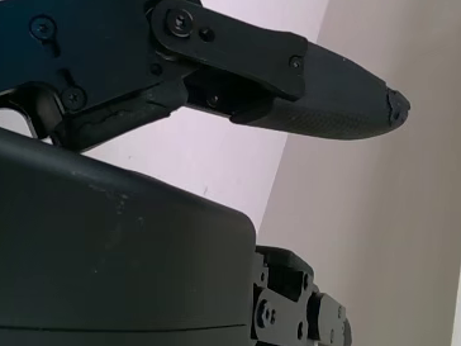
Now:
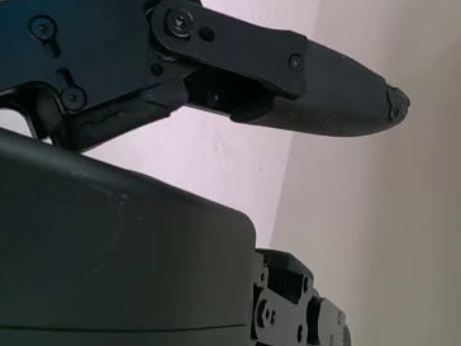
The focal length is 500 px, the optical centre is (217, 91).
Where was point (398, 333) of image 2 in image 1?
[388, 286]
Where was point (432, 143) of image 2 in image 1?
[440, 110]
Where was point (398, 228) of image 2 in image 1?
[398, 189]
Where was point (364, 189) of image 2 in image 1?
[368, 149]
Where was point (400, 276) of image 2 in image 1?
[396, 234]
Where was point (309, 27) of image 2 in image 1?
out of view
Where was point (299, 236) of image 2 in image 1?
[302, 189]
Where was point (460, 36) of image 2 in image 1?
out of view
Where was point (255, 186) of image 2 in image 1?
[262, 138]
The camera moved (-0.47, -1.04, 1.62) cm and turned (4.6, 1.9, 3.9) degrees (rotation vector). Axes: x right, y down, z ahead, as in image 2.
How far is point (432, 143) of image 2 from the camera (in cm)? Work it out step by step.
In image 1: (440, 110)
Lens distortion: small
Corrected for the turn = (440, 110) rotated by (-4.6, -1.9, -3.9) degrees = (424, 135)
Shift in x = 424 - 432 = -8 px, too small to triangulate
Depth by eye ≈ 68.1 cm
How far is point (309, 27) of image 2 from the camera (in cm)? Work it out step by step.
In image 1: out of view, so can't triangulate
Depth by eye ≈ 83.4 cm
